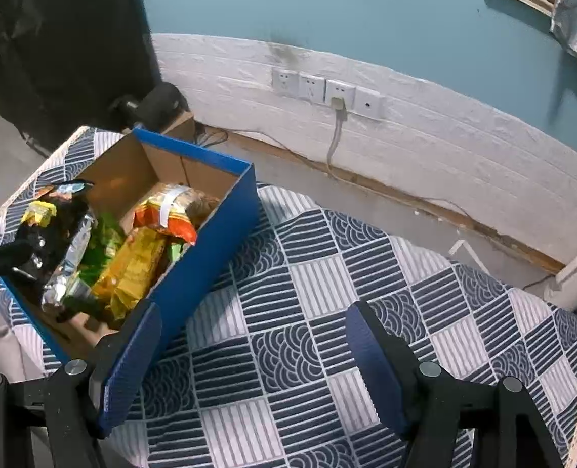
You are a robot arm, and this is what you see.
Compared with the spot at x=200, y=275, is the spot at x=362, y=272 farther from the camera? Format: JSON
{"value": true}

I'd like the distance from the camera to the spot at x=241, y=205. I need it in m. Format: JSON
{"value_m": 0.378}

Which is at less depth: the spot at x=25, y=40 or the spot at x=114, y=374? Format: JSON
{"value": "spot at x=114, y=374"}

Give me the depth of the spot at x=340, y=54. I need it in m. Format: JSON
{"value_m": 0.719}

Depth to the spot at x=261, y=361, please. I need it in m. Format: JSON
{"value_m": 0.334}

